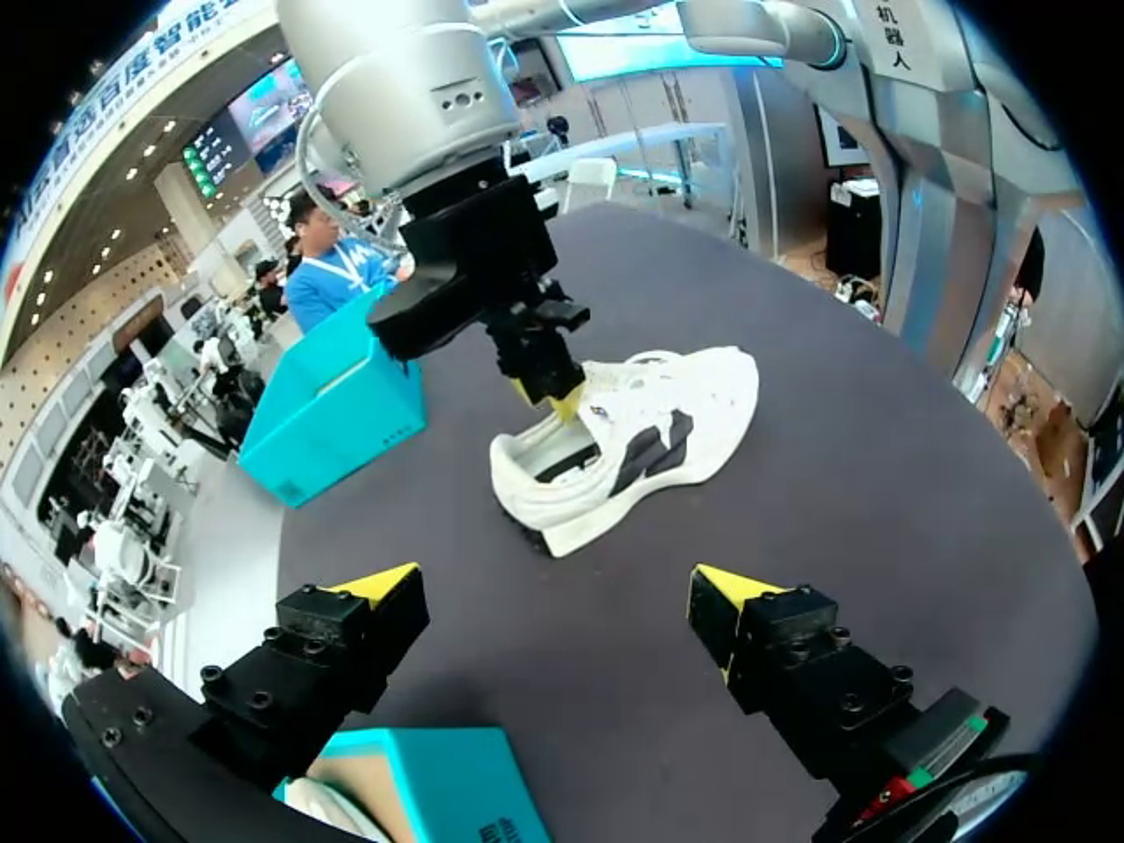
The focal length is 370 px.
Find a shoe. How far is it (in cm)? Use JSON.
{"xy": [664, 417], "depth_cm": 29.9}
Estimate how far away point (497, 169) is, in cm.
16.3
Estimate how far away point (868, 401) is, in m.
0.314
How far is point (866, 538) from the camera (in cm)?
23.7
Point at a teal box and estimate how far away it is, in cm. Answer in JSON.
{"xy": [341, 403], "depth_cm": 44.1}
